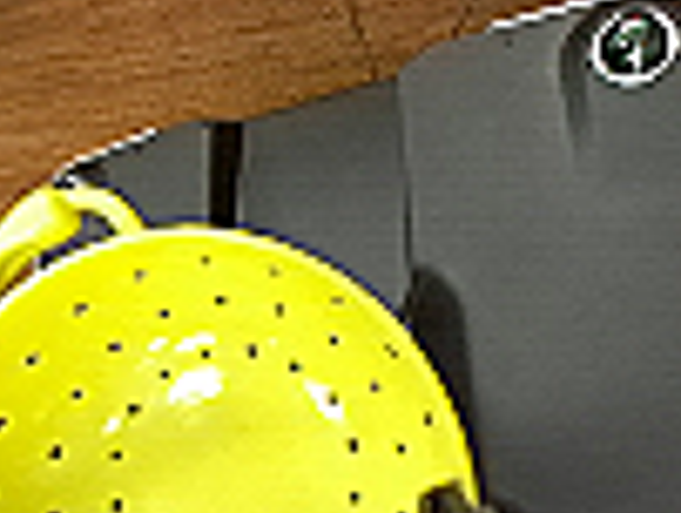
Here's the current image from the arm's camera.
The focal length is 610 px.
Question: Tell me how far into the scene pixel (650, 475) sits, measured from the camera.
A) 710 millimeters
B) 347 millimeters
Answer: B

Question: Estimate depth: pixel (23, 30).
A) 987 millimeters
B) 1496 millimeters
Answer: A

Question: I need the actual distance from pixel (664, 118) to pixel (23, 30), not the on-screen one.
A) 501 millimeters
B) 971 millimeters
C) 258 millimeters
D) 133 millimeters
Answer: B

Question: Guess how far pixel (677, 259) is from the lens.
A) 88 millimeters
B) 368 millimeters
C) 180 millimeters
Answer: B

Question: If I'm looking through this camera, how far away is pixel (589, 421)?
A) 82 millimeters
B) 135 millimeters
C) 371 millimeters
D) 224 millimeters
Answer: C

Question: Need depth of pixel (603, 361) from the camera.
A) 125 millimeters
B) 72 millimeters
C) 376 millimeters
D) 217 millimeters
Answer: C

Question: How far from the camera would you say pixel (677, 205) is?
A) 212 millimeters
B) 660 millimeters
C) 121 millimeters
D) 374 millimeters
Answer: D

